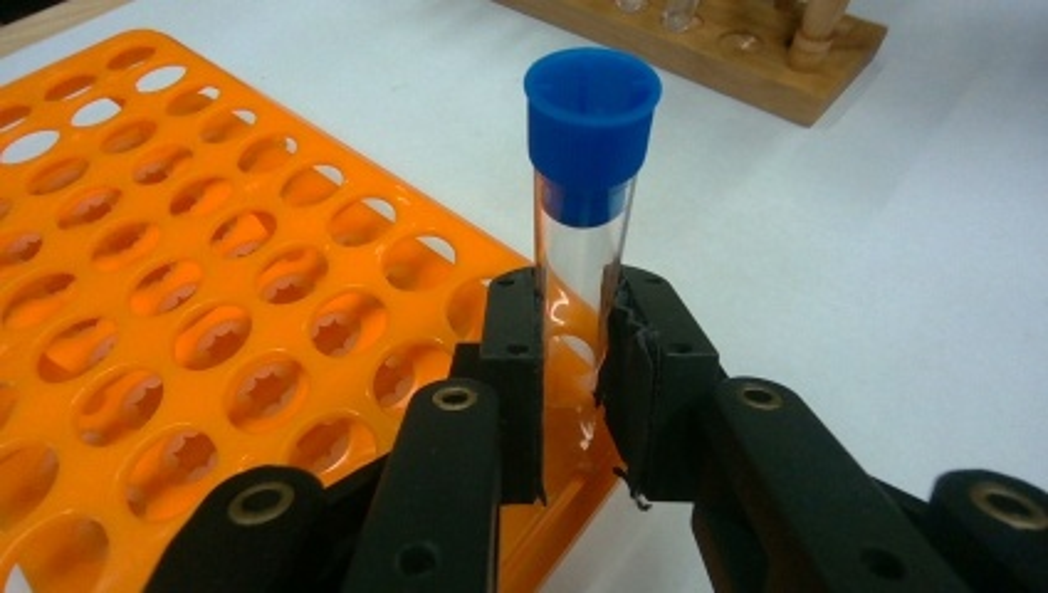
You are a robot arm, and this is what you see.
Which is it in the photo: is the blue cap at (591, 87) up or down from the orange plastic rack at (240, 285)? Up
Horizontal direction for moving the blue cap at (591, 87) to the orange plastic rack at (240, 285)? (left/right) Left
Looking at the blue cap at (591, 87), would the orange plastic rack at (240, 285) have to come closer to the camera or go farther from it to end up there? Closer
